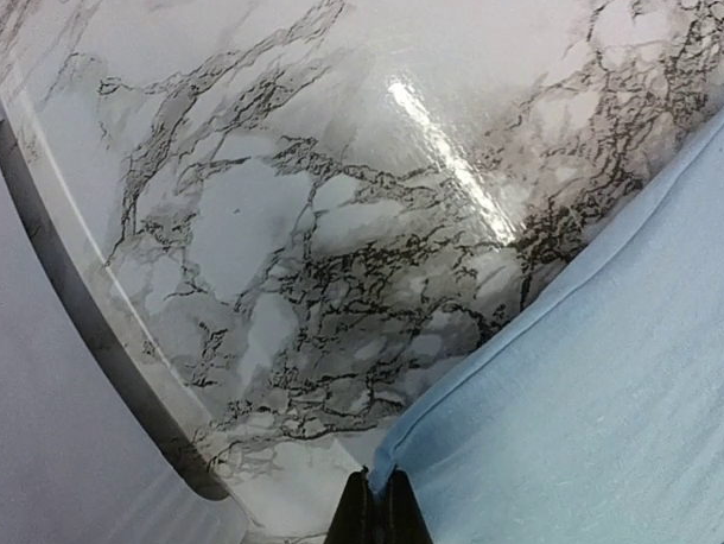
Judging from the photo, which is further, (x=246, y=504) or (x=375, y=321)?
(x=246, y=504)

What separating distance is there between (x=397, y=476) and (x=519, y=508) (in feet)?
0.28

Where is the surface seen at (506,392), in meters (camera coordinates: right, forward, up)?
(0.049, 0.126, -0.041)

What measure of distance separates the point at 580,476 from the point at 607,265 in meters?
0.08

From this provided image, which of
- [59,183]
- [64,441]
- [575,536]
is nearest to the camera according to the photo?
[64,441]

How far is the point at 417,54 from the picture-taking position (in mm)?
126

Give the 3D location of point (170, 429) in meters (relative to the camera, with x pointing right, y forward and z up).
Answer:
(-0.091, 0.165, -0.073)

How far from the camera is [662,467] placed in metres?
0.12

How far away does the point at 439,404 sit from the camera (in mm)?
130

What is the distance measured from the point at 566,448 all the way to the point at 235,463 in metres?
0.14

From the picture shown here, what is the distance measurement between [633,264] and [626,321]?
20 mm

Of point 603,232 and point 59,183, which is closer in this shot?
point 603,232

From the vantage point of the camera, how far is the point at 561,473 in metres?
0.13

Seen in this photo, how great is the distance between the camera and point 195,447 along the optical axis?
0.16 m

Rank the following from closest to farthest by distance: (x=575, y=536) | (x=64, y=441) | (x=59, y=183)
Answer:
(x=64, y=441) < (x=575, y=536) < (x=59, y=183)

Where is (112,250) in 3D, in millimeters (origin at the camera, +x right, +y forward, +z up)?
(-110, 154, 10)

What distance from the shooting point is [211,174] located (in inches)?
5.61

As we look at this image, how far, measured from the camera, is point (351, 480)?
0.276 feet

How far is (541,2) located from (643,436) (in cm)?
17.1

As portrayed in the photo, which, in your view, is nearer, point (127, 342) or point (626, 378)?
point (626, 378)

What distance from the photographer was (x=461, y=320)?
0.14m

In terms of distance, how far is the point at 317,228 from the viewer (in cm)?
14.1

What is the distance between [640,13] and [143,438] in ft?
0.87
